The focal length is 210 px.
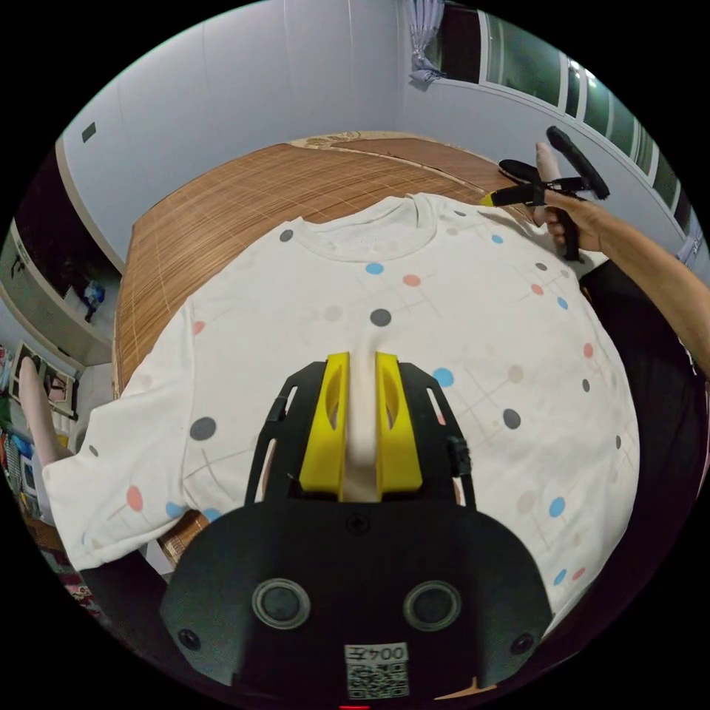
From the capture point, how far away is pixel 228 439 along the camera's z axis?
0.151 meters

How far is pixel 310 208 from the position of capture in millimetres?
329

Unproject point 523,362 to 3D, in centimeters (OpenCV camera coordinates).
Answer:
(17.5, 0.2, 18.4)

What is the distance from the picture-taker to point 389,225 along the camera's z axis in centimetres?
29.0

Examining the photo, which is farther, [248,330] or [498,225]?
[498,225]

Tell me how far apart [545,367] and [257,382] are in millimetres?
304

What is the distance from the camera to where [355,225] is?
288 mm

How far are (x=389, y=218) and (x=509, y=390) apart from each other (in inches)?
12.15

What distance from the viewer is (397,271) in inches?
9.54

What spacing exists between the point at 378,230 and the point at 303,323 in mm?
200

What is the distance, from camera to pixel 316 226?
0.286 meters

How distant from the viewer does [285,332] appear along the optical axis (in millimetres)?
201

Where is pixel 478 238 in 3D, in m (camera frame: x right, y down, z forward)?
(0.197, -0.205, 0.280)

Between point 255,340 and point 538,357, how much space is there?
311 mm

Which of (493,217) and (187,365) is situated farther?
(493,217)

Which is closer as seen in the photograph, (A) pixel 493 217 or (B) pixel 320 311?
(B) pixel 320 311

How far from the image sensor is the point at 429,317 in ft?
0.692

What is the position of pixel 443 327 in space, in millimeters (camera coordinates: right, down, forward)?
(86, -35, 206)

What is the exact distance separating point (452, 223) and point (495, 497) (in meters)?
0.393

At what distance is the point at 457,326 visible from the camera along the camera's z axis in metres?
0.206

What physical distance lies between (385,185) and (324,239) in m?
0.279
